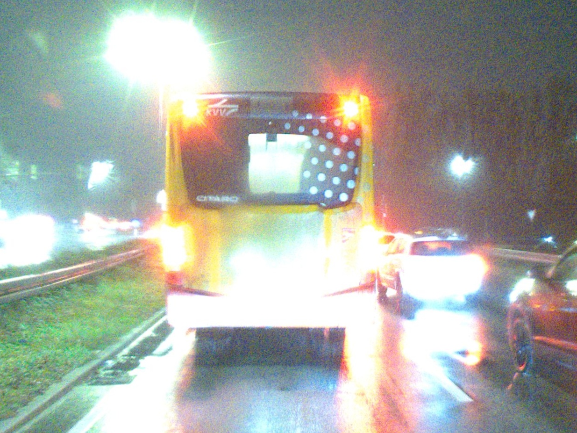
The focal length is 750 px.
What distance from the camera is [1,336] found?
935cm

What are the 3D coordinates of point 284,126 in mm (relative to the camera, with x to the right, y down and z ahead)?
(-43, -993, 8766)

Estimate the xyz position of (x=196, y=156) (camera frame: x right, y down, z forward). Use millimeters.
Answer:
(-1063, -658, 8752)

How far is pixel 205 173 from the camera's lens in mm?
8768

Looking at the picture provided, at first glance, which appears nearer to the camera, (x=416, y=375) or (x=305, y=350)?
(x=416, y=375)

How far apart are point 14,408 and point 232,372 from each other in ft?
8.95

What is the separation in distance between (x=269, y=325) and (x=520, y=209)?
49648mm

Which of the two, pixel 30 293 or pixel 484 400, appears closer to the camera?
pixel 484 400

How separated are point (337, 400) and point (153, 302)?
24.0ft

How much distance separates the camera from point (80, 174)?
65.9 meters

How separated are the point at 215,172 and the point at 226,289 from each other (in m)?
1.29

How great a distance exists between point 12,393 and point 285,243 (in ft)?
11.1

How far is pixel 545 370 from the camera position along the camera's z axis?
7.98 meters

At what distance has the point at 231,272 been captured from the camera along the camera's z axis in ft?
28.7

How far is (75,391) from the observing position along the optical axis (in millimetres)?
7190

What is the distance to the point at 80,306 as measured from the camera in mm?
12820

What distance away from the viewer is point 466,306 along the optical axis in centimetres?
1529

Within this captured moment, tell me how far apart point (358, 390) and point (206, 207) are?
107 inches

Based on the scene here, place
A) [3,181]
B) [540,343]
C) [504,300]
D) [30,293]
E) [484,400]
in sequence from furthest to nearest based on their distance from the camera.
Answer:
[3,181] > [504,300] > [30,293] > [540,343] > [484,400]

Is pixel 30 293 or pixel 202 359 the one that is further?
pixel 30 293

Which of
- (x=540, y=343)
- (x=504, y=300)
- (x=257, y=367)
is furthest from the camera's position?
(x=504, y=300)

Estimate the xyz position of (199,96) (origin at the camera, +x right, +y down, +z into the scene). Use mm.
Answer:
(-1024, -1314, 8741)

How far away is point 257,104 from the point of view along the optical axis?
8.81 metres
